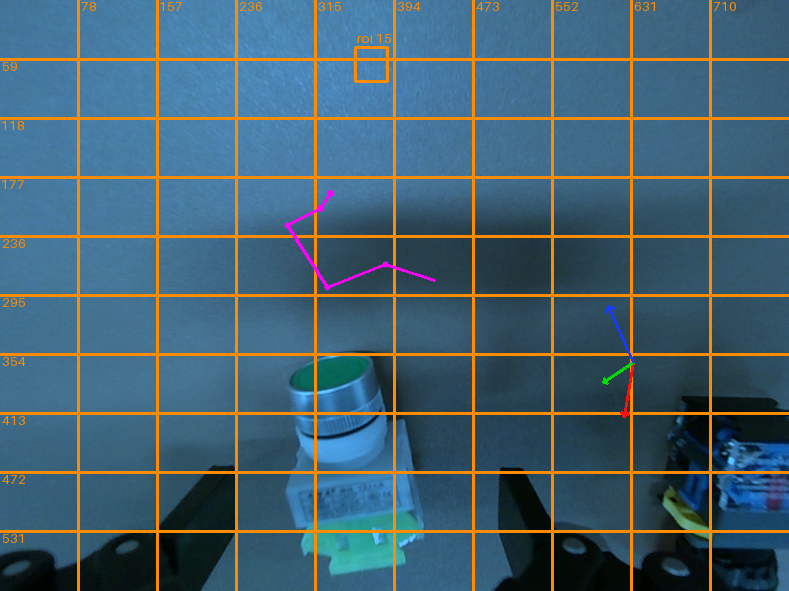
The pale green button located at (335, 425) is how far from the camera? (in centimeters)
14.2 centimetres.

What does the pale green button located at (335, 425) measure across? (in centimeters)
2.7 centimetres.

